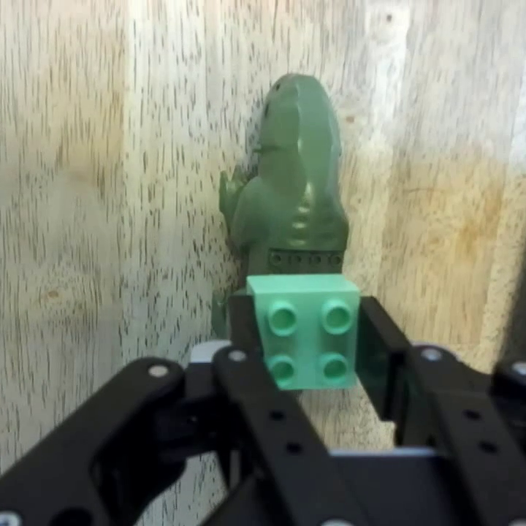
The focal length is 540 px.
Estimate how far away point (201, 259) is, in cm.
24.7
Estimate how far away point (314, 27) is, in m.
0.235
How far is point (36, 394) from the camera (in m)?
0.245
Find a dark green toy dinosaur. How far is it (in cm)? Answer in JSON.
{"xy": [280, 205], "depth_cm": 19.6}
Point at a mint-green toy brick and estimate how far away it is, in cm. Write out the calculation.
Location: (307, 304)
Opposite edges: (303, 274), (303, 389)
Size in the image = 389 - 274 = 115 px
Real size ≈ 3.6 cm
Distance from the camera = focal length * real size / size in the image = 540 * 3.6 / 115 = 16.9 cm
